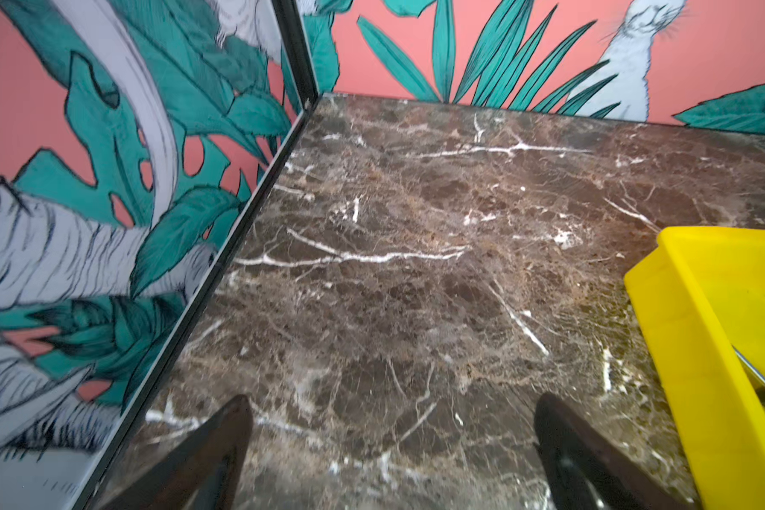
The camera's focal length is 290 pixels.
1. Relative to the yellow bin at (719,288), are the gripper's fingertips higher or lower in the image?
lower
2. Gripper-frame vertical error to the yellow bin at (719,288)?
down by 8.8 centimetres
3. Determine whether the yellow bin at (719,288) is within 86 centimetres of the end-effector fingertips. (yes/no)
yes
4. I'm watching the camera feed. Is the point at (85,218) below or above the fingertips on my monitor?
above
